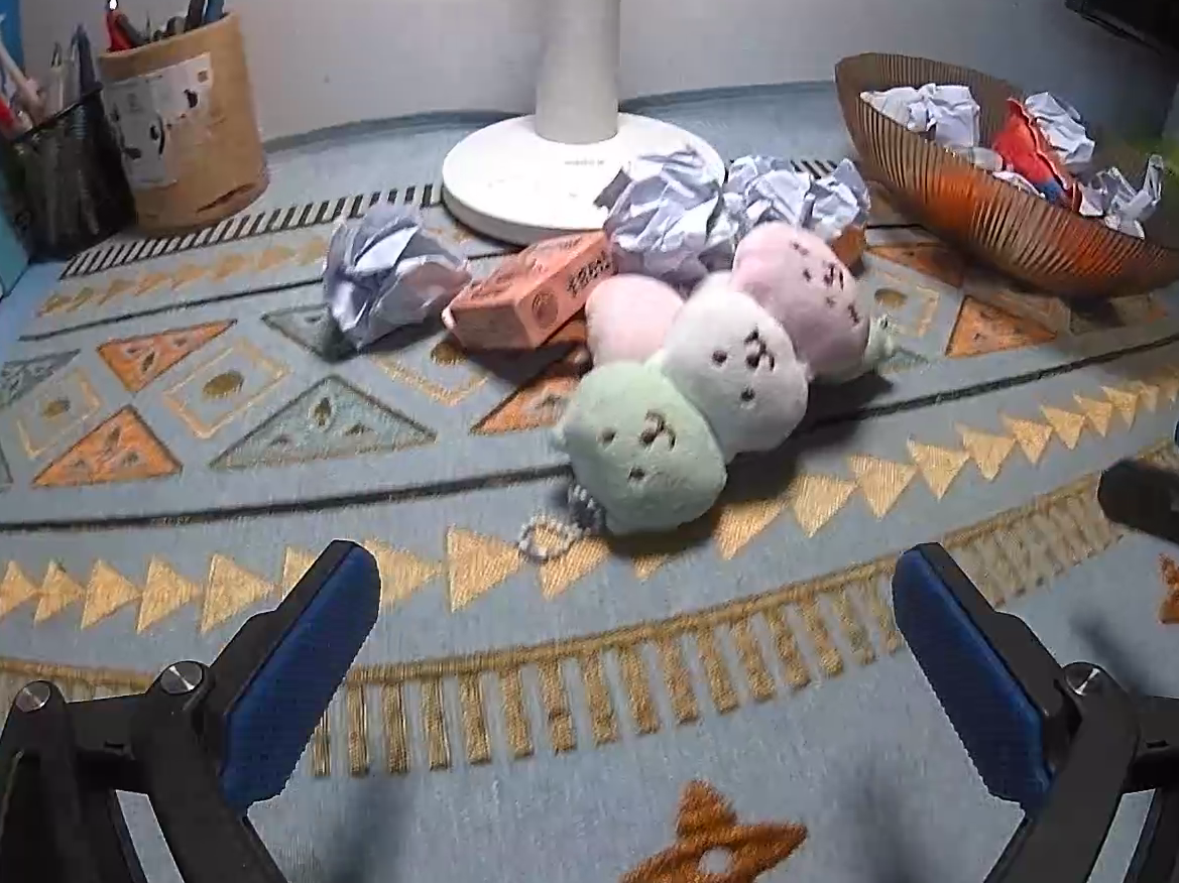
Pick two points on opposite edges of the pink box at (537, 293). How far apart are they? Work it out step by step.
Actual size ≈ 7.0 cm
Edges: (461, 346), (610, 244)
Size in the image = sqrt((610 - 461)^2 + (346 - 244)^2) = 181 px
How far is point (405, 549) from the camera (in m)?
0.17
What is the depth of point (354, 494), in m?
0.18
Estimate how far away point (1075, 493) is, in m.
0.19
